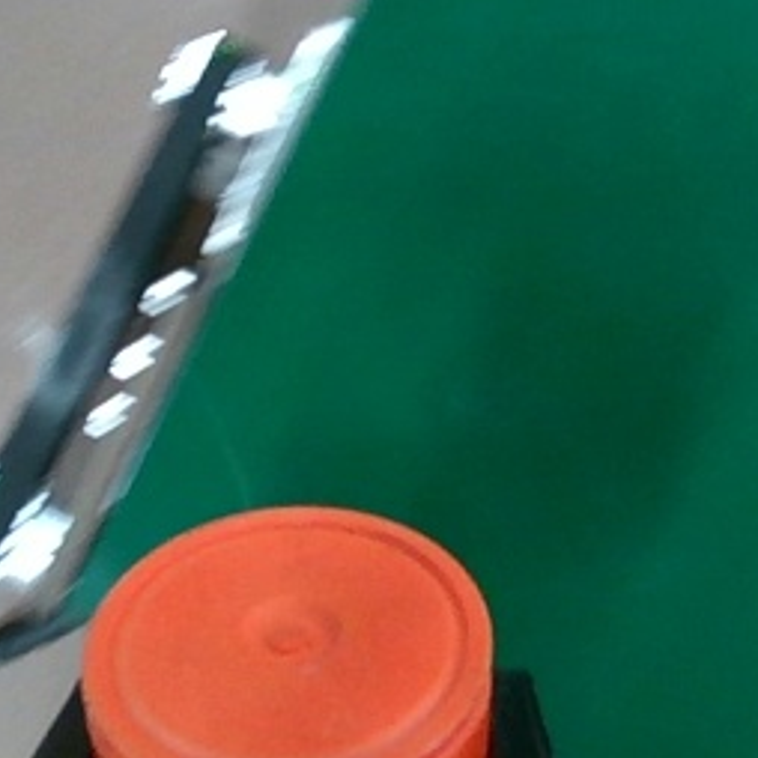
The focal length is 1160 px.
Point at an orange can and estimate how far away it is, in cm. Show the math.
Location: (287, 663)
Edge pixels: (96, 753), (484, 753)
Span in pixels = 484 - 96 = 388 px
Real span: about 4.1 cm
Distance from the camera = focal length * real span / span in pixels = 1160 * 4.1 / 388 = 12.3 cm
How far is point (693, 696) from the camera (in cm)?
24.0
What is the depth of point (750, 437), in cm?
22.5
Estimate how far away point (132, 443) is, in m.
0.232
